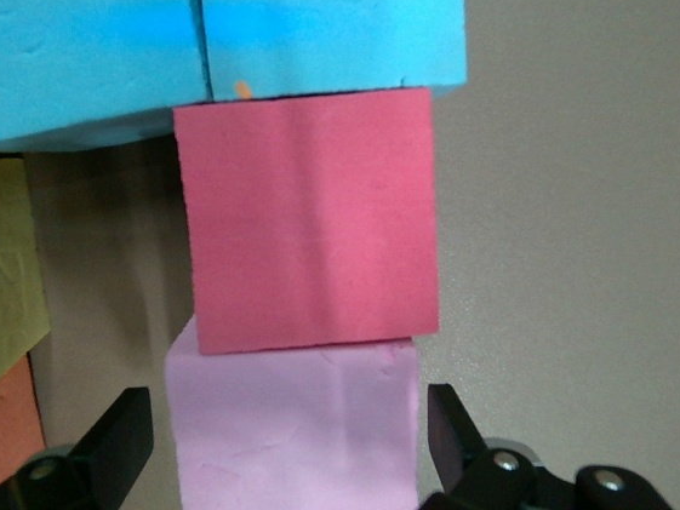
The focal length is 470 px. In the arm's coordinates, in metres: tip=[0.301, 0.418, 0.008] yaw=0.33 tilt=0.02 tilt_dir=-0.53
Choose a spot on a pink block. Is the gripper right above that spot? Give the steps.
Pink block: at (296, 425)
Where the gripper would land: (290, 391)
Error right in the image ≈ 0.003 m
Error up in the image ≈ 0.015 m, ignoring height (the point only appears below the landing spot because of the viewpoint)
Image right, in the arm's axes = (cos(yaw), sin(yaw)) = (cos(0.33), sin(0.33)) = (0.946, 0.324)
Image up, in the arm's axes = (-sin(yaw), cos(yaw)) = (-0.324, 0.946)
Move = error right · image right + error up · image up = 0.003 · (0.946, 0.324) + 0.015 · (-0.324, 0.946) = (-0.002, 0.015) m
Target = tip + move = (0.301, 0.418) + (-0.002, 0.015) = (0.299, 0.433) m
Distance to move = √((-0.002)² + 0.015²) = 0.015 m
Lined up (within 0.02 m)? 0.015 < 0.02, so yes
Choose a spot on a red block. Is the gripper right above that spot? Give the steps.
Red block: at (309, 213)
Where the gripper would land: (290, 391)
Error right in the image ≈ 0.008 m
Error up in the image ≈ 0.068 m
Image right, in the arm's axes = (cos(yaw), sin(yaw)) = (cos(0.33), sin(0.33)) = (0.946, 0.324)
Image up, in the arm's axes = (-sin(yaw), cos(yaw)) = (-0.324, 0.946)
Move = error right · image right + error up · image up = 0.008 · (0.946, 0.324) + 0.068 · (-0.324, 0.946) = (-0.014, 0.067) m
Target = tip + move = (0.301, 0.418) + (-0.014, 0.067) = (0.287, 0.485) m
Distance to move = √((-0.014)² + 0.067²) = 0.068 m
Lined up (within 0.02 m)? 0.068 ≥ 0.02, so no
